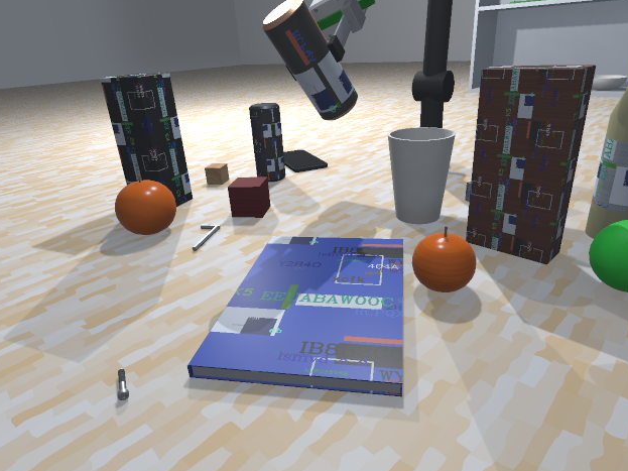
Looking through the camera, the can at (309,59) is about 47.5cm away.
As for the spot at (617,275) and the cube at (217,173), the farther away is the cube at (217,173).
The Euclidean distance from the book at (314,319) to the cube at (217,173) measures 48.5cm.
